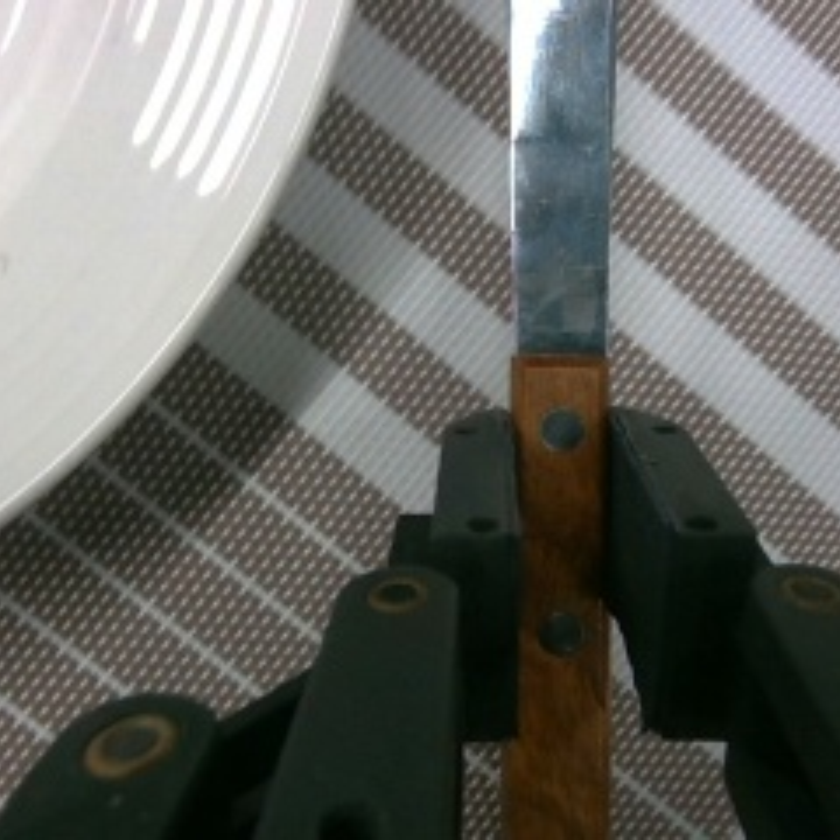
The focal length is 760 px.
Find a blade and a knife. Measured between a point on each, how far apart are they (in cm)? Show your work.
Blade: at (551, 288), depth ≈ 9.4 cm
Knife: at (554, 761), depth ≈ 9.2 cm
Offset in the image plane ≈ 5.8 cm
Depth offset = 9.4 − 9.2 = 0.2 cm
Straight-line distance = √(offset in the image plane² + depth offset²) = √(5.8² + 0.2²) = 5.8 cm
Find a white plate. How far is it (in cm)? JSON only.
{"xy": [26, 155], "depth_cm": 11.1}
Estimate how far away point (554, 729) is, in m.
0.09
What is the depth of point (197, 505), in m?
0.12
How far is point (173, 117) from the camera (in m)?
0.10
